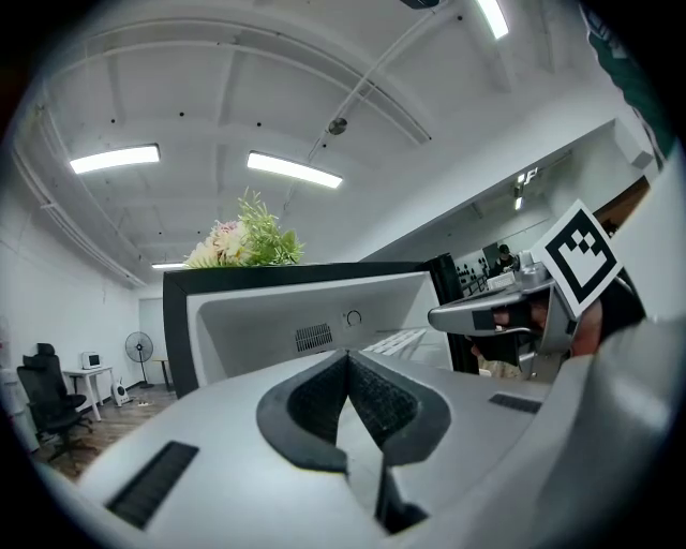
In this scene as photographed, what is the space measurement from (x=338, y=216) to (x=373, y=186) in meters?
1.27

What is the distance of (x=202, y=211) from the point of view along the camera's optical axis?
2.73 meters

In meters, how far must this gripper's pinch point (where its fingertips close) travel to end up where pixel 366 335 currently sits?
0.34

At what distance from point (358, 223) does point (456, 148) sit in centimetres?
239.3

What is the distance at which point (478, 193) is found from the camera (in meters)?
1.71

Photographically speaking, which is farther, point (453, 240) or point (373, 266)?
point (453, 240)

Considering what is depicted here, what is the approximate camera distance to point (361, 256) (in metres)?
3.61

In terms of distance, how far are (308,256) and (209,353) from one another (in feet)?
18.48

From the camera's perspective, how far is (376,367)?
0.08 m

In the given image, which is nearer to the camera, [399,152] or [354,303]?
[354,303]

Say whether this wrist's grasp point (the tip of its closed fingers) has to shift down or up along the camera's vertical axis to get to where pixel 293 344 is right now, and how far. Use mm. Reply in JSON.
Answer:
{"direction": "down", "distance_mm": 104}

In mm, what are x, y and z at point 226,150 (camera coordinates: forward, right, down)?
(1782, -1764, -1823)

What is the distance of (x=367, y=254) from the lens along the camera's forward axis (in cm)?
347.9

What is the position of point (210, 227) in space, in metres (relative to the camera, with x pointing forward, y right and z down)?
(3.309, -3.327, -1.083)

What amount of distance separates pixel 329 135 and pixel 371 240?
2.10 m

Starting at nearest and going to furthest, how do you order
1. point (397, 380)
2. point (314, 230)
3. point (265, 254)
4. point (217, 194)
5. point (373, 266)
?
point (397, 380)
point (265, 254)
point (373, 266)
point (217, 194)
point (314, 230)

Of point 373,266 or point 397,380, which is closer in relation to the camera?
point 397,380

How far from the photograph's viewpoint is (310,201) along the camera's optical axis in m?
3.47

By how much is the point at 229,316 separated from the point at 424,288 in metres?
0.33

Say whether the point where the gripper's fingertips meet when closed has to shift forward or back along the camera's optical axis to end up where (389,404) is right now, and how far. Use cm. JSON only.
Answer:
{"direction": "back", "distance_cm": 4.3}

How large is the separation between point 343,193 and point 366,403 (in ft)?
12.68

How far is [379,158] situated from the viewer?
2675mm

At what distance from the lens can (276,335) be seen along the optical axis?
0.31m

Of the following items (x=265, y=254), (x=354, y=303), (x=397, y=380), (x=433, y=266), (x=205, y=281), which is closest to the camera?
(x=397, y=380)

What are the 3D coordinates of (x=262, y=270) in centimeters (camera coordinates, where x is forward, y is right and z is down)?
(14.1, -7.6, 0.0)

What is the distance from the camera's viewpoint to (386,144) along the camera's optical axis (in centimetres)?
237.3

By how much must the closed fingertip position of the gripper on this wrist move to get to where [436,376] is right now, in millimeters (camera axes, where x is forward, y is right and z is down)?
(-48, 36, -3)
